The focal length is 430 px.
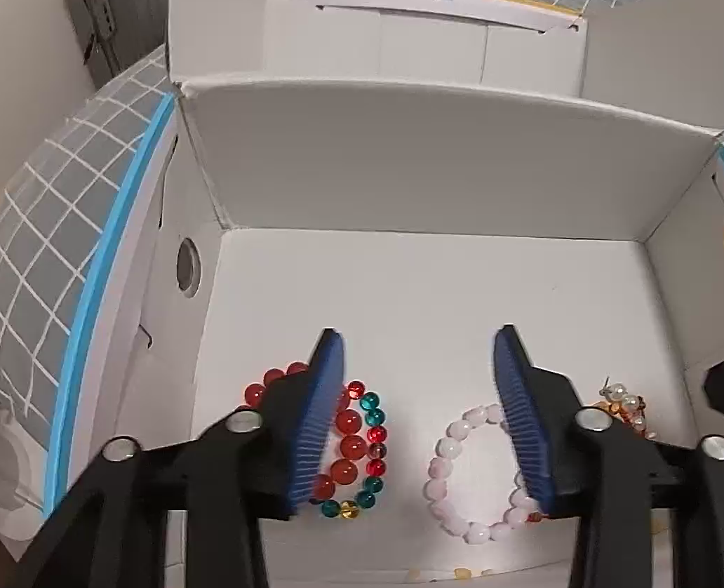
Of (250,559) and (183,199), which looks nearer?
(250,559)

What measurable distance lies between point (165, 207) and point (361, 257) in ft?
0.442

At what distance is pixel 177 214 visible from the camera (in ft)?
0.703

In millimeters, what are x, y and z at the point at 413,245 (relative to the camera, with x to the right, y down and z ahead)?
(35, -33, 291)

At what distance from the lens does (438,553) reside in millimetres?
201

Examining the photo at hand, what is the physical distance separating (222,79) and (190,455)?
0.602 ft

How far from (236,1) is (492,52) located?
26.2 centimetres

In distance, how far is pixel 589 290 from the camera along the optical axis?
0.908 feet

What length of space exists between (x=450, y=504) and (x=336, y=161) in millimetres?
202

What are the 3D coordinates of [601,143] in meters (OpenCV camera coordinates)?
(0.140, -0.086, 0.214)

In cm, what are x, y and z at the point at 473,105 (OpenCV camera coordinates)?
(5.6, -9.6, 20.0)

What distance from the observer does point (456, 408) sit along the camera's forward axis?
24.0cm

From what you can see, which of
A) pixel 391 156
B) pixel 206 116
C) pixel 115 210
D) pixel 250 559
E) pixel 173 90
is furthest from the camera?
pixel 391 156

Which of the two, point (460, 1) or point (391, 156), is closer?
point (391, 156)

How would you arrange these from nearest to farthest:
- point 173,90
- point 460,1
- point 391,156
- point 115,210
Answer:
point 115,210, point 173,90, point 391,156, point 460,1

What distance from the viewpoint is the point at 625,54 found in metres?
0.299

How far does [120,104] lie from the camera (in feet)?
1.171

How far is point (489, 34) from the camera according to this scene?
36.8cm

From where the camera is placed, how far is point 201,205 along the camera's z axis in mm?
250

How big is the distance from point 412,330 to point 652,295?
0.188 m

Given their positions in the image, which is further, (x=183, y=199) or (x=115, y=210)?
(x=183, y=199)

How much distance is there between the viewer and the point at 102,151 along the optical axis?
1.057ft

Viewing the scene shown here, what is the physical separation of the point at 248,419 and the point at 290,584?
0.172 metres
